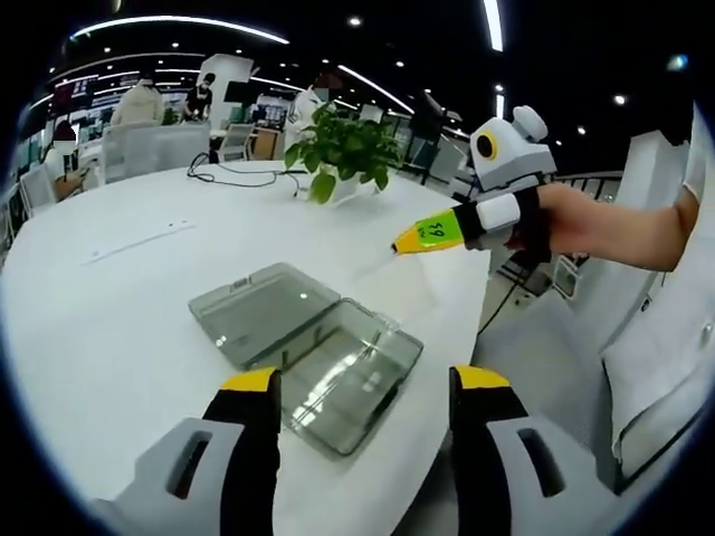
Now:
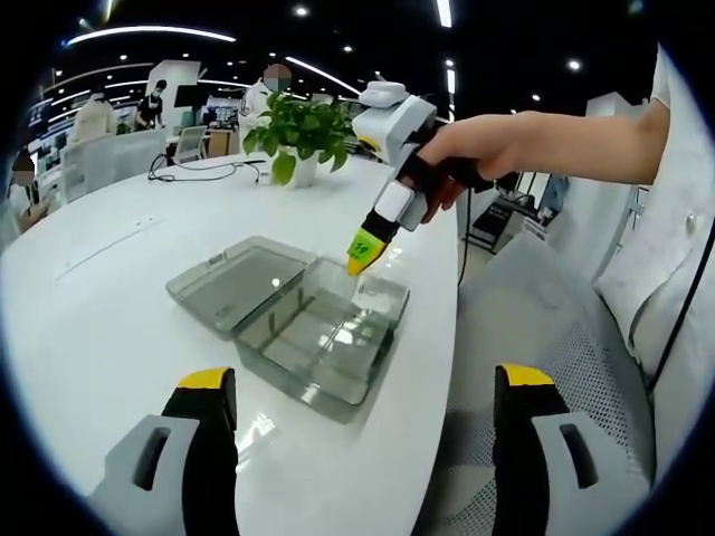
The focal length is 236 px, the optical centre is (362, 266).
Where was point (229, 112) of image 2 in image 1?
[279, 112]
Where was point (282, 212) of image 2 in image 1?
[315, 234]
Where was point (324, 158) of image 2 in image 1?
[365, 179]
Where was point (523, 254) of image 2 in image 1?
[545, 316]
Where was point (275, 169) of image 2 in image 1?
[314, 186]
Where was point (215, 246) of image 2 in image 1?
[243, 263]
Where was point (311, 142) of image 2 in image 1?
[352, 163]
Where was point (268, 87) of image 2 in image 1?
[318, 96]
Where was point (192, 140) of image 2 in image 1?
[238, 137]
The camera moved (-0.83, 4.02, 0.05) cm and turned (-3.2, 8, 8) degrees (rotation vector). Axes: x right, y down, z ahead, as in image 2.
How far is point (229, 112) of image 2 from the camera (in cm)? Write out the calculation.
In image 1: (279, 112)
Lens distortion: too large to triangulate
Depth by eye: about 368.0 cm
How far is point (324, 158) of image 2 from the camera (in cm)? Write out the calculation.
In image 1: (365, 179)
Lens distortion: too large to triangulate
Depth by eye: about 71.7 cm
